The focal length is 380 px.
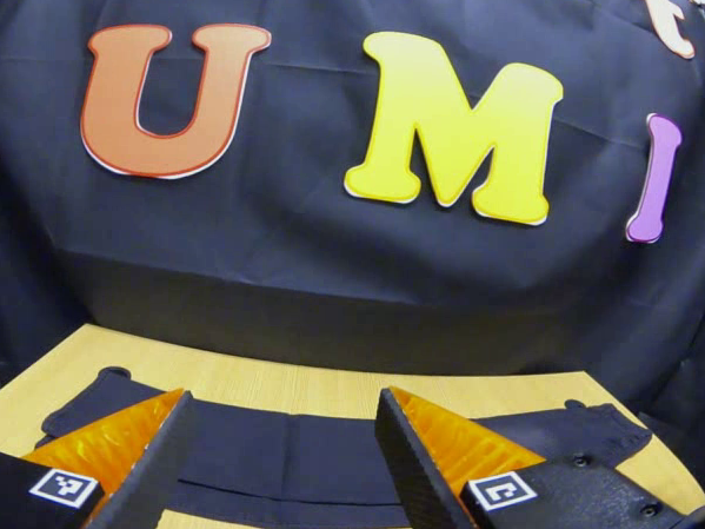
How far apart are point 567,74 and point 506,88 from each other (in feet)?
0.49

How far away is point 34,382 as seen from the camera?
1.285 feet

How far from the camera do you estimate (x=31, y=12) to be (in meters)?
0.33

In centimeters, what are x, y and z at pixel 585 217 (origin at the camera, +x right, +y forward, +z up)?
(43.8, 60.1, 9.0)

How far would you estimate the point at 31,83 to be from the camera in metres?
0.40

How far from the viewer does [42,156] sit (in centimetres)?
46.0

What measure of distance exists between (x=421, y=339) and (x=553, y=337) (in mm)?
306

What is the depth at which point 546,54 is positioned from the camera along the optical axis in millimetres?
495

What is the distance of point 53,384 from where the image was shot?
40.7 centimetres

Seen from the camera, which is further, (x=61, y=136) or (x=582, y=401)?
(x=582, y=401)

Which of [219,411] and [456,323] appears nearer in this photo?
[219,411]

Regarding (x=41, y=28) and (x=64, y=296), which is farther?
(x=64, y=296)

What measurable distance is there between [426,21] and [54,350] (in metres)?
0.88

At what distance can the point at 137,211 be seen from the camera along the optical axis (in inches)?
20.37

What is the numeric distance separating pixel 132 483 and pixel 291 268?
0.50 metres

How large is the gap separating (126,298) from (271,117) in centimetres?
43.0

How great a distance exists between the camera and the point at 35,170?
1.517ft

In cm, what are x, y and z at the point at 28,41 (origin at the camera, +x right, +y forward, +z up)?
(-55.3, 35.8, 44.8)

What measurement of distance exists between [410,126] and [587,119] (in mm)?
358

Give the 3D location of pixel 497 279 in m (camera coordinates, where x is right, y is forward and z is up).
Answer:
(0.248, 0.611, -0.032)

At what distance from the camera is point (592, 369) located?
30.25 inches
